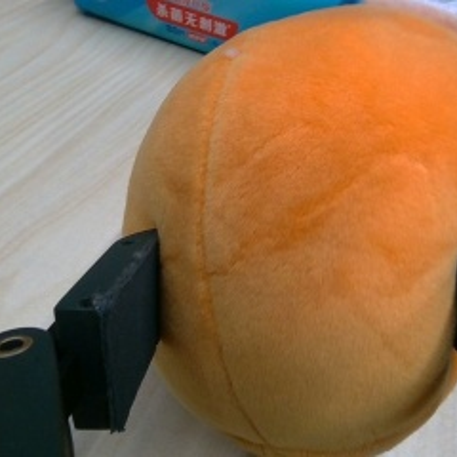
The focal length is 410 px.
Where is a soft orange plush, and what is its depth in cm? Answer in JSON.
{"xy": [347, 147], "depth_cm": 7.1}
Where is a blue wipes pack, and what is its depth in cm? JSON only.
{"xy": [198, 23], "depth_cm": 25.4}
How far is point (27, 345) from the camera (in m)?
0.061
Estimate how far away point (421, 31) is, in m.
0.083
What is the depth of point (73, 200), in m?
0.183
